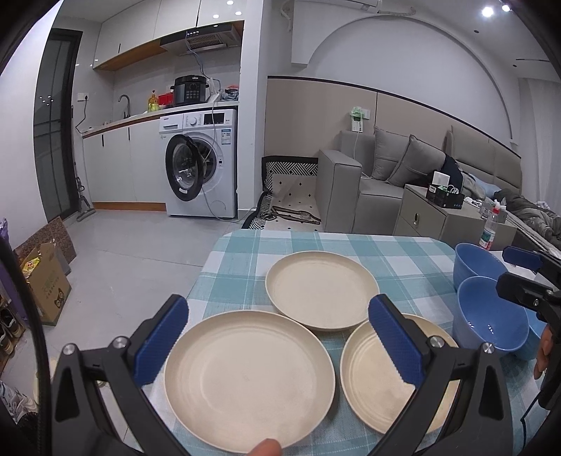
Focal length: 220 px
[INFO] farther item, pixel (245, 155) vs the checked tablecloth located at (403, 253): pixel (245, 155)
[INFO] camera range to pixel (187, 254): 4.0 ft
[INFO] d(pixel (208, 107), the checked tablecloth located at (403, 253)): 5.0 ft
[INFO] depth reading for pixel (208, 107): 4.3 ft
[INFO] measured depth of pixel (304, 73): 5.2 ft
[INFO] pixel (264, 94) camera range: 5.1 ft
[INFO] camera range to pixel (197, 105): 4.2 ft
